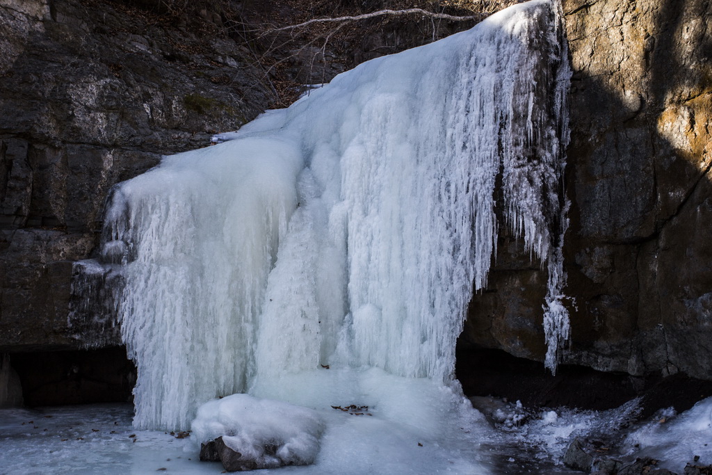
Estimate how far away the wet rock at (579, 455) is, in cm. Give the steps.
Edge pixels: (564, 454), (590, 469)
Actual size ~ 23.6 cm
Size in the image = sqrt((590 - 564)**2 + (469 - 454)**2) = 30 px
Focal length ~ 530 px
Distance = focal length * actual size / size in the image = 530 * 23.6 / 30 = 416.9 cm
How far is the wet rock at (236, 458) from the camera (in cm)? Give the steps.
Edge pixels: (215, 439), (255, 469)
Actual size ~ 38.6 cm
Size in the image = sqrt((255 - 215)**2 + (469 - 439)**2) = 50 px
Distance = focal length * actual size / size in the image = 530 * 38.6 / 50 = 409.2 cm
